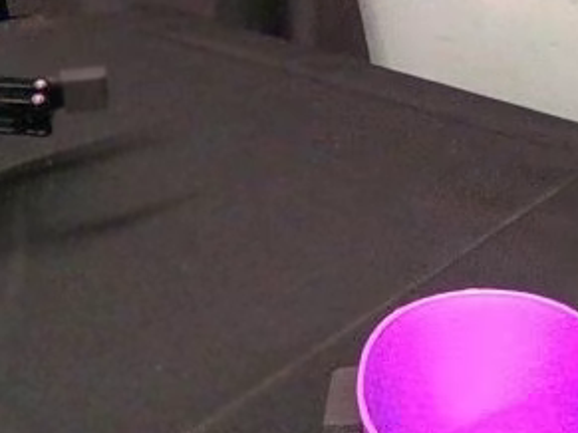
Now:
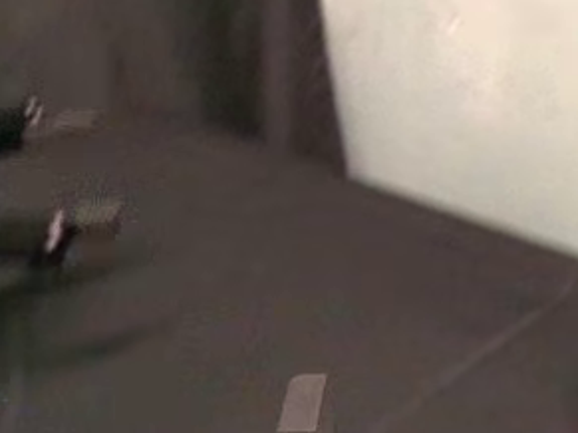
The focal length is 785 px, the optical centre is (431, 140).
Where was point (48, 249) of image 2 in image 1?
[35, 113]
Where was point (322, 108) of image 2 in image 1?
[339, 5]
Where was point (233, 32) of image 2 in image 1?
out of view
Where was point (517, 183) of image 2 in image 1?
[541, 76]
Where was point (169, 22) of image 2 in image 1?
out of view
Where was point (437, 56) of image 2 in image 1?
out of view
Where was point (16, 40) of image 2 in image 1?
out of view
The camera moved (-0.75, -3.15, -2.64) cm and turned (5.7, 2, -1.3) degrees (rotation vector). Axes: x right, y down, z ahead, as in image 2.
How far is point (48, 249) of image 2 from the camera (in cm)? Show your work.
Same point in image 1: (35, 113)
Lens distortion: small
With the camera's turn undone = (35, 113) rotated by (-5.7, -2, 1.3) degrees = (-1, 182)
Parallax in y = 182 - 249 = -67 px
Pixels from centre = 182 - 140 = 42 px
Depth = (focal length * move down - pixels from centre * move ahead) / parallax = (785 * (-3.15) - 42 * (-2.64)) / (-67) = (-2472.75 - (-110.88)) / (-67) = -2361.87 / (-67) = 35.3 cm
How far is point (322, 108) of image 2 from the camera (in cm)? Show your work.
Same point in image 1: (339, 5)
Lens distortion: small
With the camera's turn undone = (339, 5) rotated by (-5.7, -2, 1.3) degrees = (315, 82)
Parallax in y = 82 - 108 = -26 px
Pixels from centre = 82 - 140 = -58 px
Depth = (focal length * move down - pixels from centre * move ahead) / parallax = (785 * (-3.15) - (-58) * (-2.64)) / (-26) = (-2472.75 - 153.12) / (-26) = -2625.87 / (-26) = 101.0 cm
